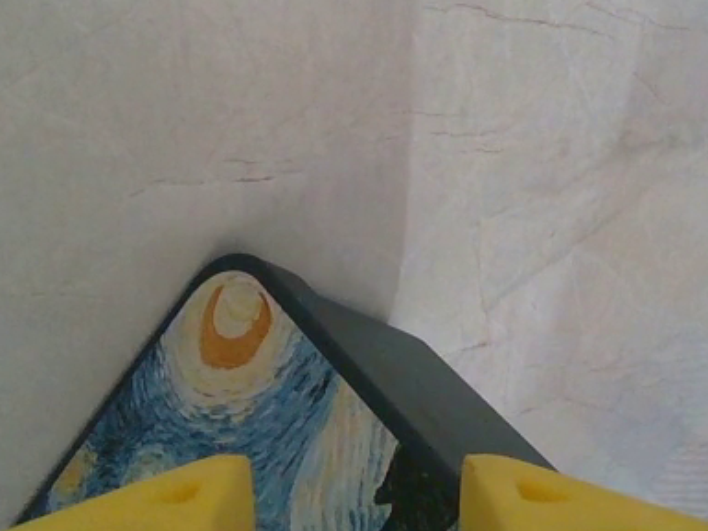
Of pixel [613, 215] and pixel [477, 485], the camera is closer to pixel [477, 485].
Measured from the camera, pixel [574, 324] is 11.3 inches away.
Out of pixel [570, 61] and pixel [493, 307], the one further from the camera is pixel [493, 307].
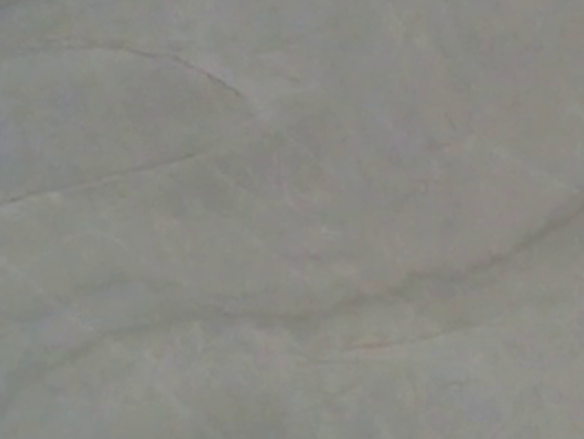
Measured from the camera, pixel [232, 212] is 10.0 inches away.
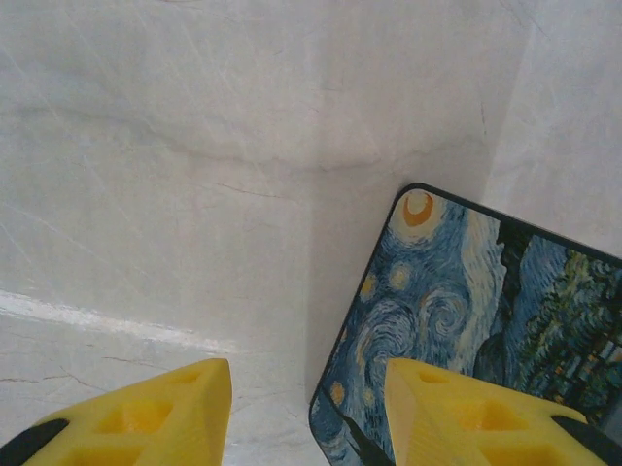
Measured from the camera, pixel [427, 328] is 7.3 inches away.
